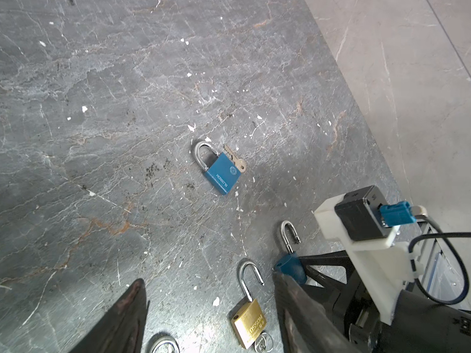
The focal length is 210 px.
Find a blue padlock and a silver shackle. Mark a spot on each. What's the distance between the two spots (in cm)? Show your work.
Blue padlock: at (223, 174), depth ≈ 24.0 cm
Silver shackle: at (247, 263), depth ≈ 23.4 cm
Offset across the image ≈ 9.8 cm
Depth offset = 24.0 - 23.4 = 0.6 cm
Total distance = √(offset across the image² + depth offset²) = √(9.8² + 0.6²) = 9.8 cm
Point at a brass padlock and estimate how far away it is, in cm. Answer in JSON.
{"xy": [249, 321], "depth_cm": 20.9}
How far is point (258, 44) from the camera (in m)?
0.39
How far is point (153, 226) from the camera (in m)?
0.20
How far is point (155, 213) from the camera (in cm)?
20.2
